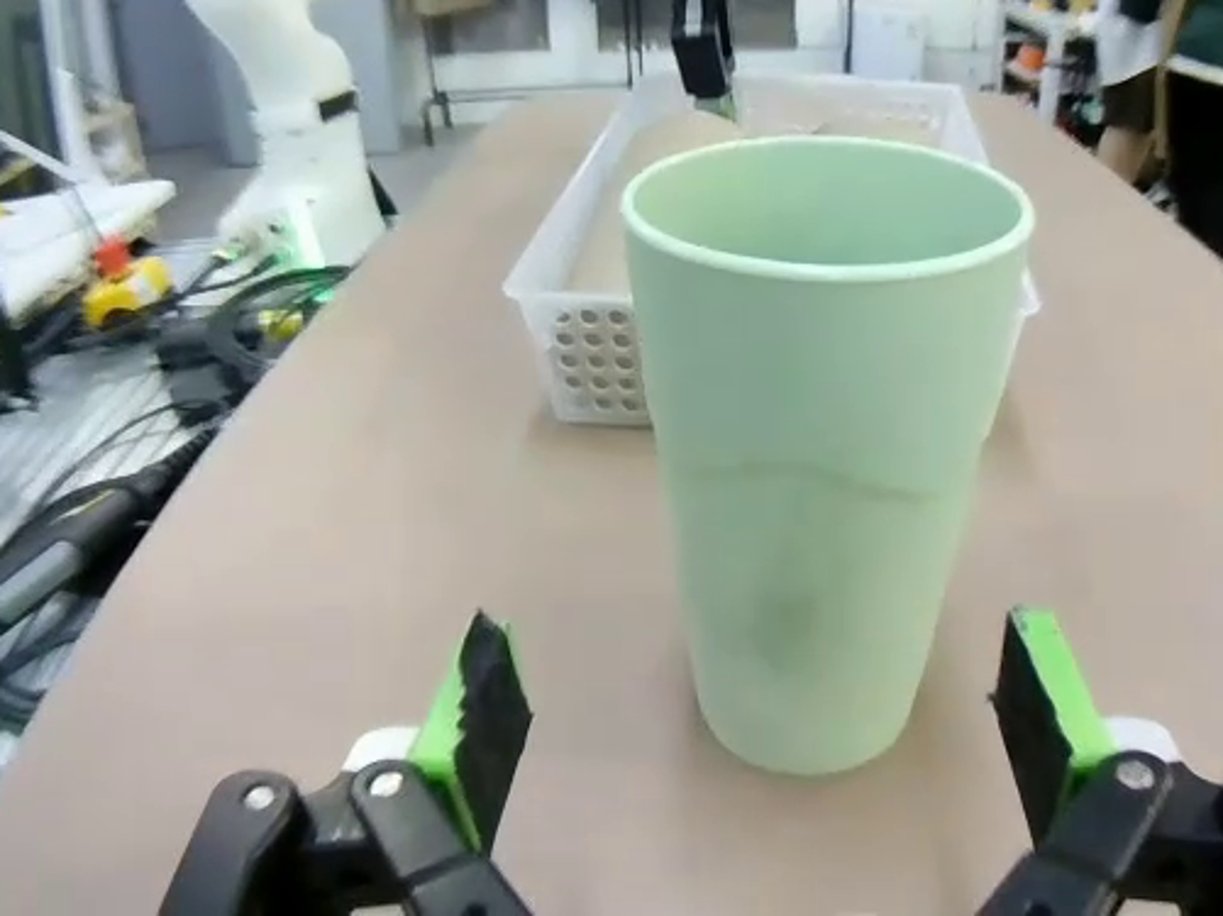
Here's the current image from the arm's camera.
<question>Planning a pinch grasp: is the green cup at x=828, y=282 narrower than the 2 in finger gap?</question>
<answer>No</answer>
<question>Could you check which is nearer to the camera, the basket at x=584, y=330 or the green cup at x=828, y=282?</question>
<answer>green cup</answer>
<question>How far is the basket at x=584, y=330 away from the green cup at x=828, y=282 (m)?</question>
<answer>0.223</answer>
